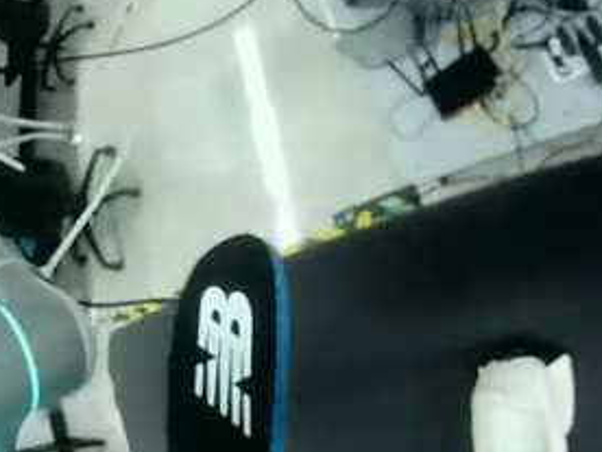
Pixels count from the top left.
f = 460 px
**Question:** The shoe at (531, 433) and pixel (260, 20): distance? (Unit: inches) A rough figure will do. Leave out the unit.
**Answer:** 69

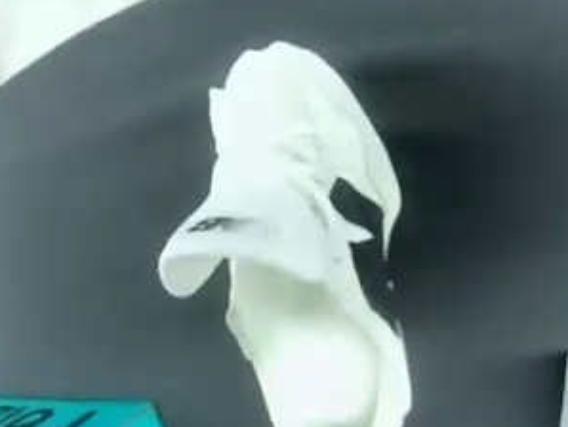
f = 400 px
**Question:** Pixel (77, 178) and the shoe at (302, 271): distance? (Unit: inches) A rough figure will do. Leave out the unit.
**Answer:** 12

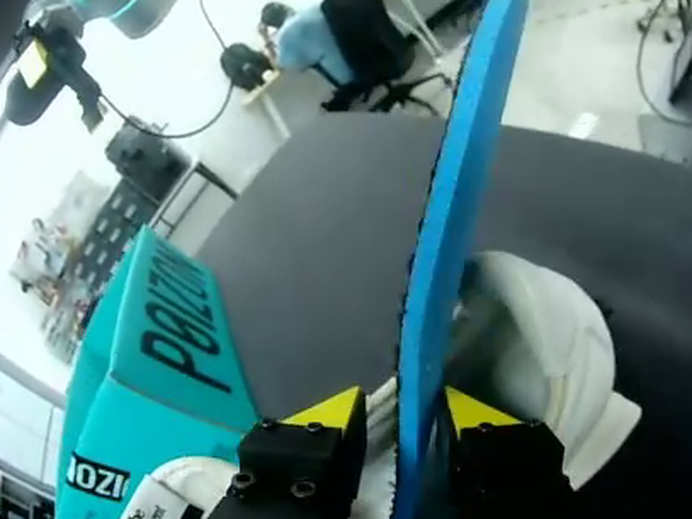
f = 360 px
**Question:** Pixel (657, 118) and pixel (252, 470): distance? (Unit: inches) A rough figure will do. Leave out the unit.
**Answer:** 41

